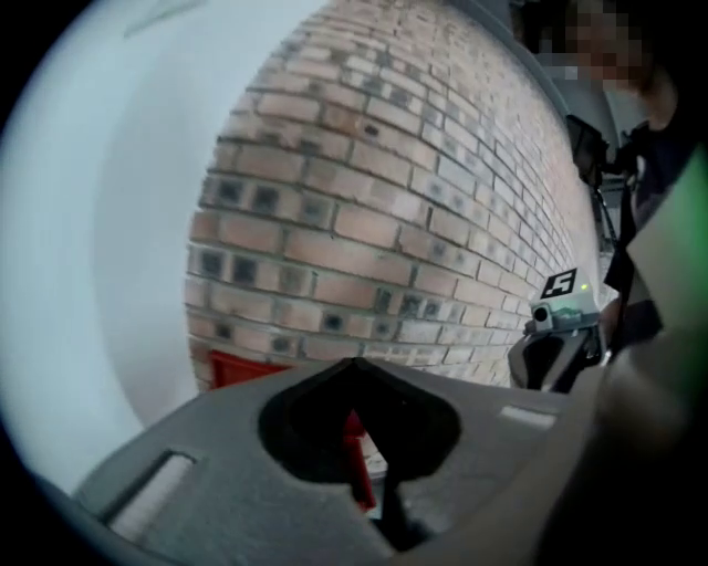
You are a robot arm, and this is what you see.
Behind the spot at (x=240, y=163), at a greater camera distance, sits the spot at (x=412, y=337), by 13.9 centimetres.
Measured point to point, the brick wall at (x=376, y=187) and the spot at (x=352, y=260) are 13.8 centimetres apart.
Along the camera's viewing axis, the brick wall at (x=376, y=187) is 27.2 centimetres out.
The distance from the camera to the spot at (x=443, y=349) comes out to 38.5 centimetres.
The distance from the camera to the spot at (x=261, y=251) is 25.1 centimetres.
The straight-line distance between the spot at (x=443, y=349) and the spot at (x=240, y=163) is 59.2 centimetres.
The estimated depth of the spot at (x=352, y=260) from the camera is 28.8 centimetres.
